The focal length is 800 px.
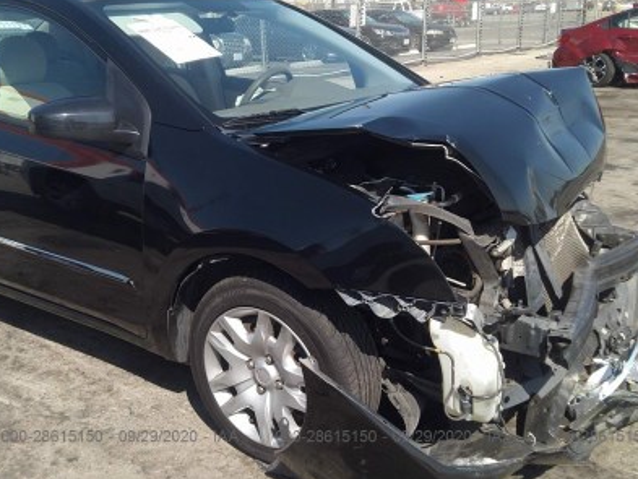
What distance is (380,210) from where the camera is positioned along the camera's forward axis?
257 cm

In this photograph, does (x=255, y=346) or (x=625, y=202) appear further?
(x=625, y=202)

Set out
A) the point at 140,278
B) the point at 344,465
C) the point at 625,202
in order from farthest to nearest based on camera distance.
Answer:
the point at 625,202, the point at 140,278, the point at 344,465

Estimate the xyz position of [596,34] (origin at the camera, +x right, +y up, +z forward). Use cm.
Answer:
(497, 367, 1466)

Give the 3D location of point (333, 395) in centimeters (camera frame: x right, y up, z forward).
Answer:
(4, -48, 244)

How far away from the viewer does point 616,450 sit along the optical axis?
316 centimetres

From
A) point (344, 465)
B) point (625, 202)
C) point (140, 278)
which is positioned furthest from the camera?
point (625, 202)

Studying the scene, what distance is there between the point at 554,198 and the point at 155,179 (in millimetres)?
1447

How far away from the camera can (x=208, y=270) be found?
295 cm

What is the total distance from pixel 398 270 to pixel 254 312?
22.6 inches

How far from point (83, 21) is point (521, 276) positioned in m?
2.01

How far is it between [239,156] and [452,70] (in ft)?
50.7

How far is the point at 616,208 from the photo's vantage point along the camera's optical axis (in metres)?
6.57

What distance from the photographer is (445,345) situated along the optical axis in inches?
100.0

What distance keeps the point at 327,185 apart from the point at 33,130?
1231 millimetres

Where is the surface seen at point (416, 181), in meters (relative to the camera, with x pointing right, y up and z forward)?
(0.34, 0.21, 2.83)

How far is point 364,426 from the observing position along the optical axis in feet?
7.89

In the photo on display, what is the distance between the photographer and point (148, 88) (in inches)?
118

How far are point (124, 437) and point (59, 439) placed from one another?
10.3 inches

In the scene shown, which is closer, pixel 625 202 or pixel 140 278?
pixel 140 278

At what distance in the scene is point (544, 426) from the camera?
8.91 ft

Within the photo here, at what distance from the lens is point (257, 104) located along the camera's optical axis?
3246mm
